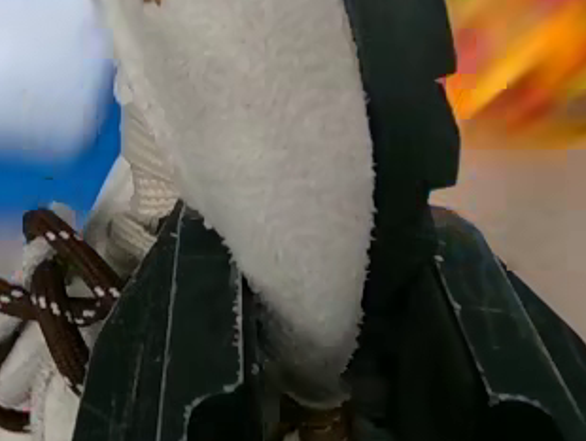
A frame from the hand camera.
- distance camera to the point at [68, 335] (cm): 9.8
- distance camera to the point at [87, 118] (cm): 39.4
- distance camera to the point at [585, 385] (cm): 6.6
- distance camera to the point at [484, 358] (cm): 6.5
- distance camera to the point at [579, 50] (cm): 30.9
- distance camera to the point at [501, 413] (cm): 6.3
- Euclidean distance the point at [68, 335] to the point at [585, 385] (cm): 6.3
